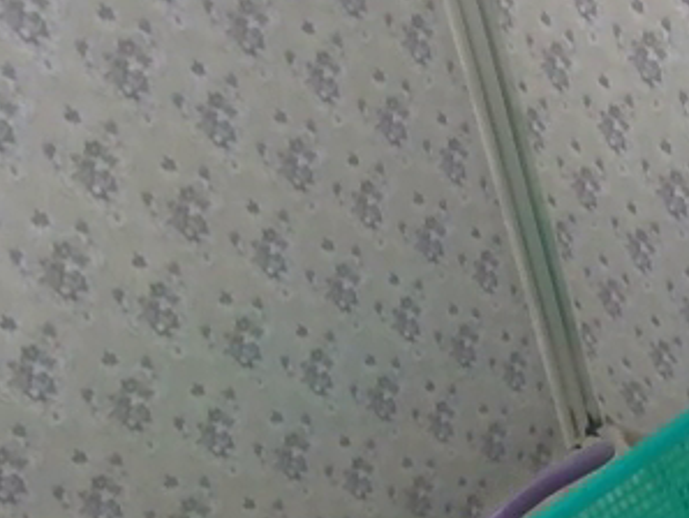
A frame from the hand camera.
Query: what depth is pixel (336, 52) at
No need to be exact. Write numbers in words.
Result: eighty-eight centimetres
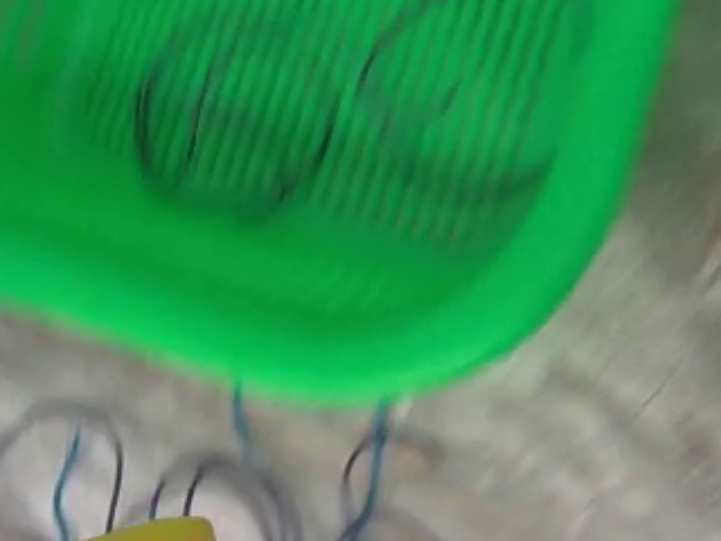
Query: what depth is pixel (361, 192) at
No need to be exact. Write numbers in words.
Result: thirty centimetres
